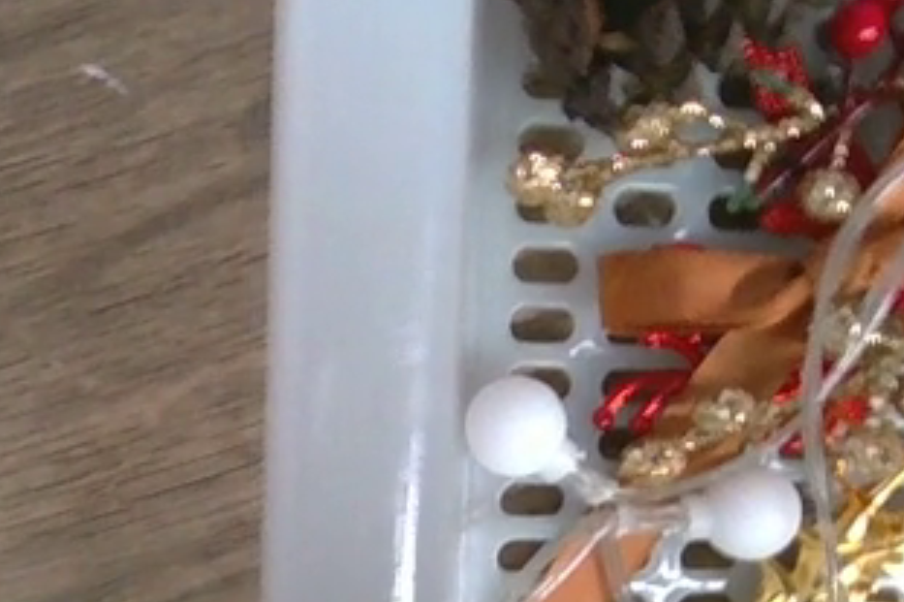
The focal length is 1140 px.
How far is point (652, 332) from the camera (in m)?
0.176
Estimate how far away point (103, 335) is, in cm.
18.2
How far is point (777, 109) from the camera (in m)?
0.173
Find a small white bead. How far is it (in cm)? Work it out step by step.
Location: (748, 516)
Edge pixels: (690, 513), (800, 513)
Size in the image = 800 - 690 = 110 px
True size: about 1.7 cm
Depth = focal length * true size / size in the image = 1140 * 1.7 / 110 = 17.6 cm
